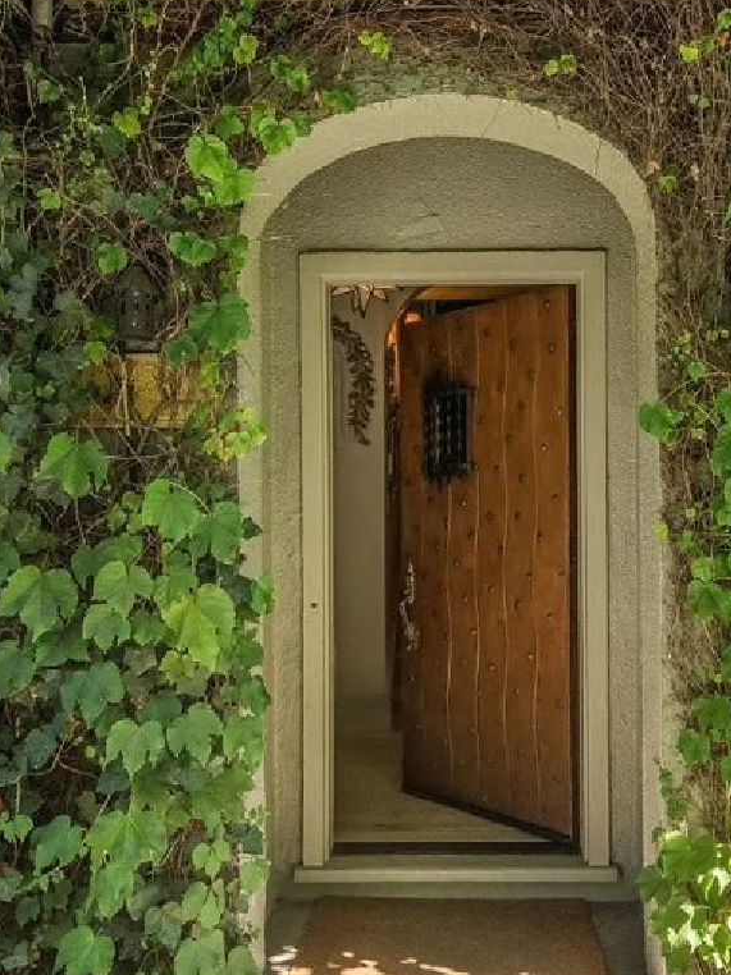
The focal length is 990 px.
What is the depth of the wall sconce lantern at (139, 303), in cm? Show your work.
Edge pixels: (136, 265), (140, 351)
Real size ≈ 25.0 cm
Apparent size = √((140 - 136)² + (351 - 265)²) = 86 px
Depth = focal length · real size / apparent size = 990 · 25.0 / 86 = 287.8 cm
